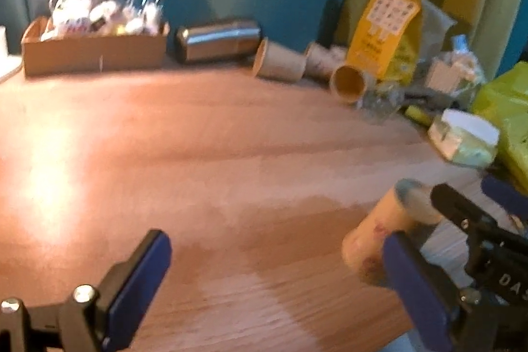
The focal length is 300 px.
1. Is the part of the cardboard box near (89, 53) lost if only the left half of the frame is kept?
no
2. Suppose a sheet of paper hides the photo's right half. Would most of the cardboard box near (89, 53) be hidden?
no
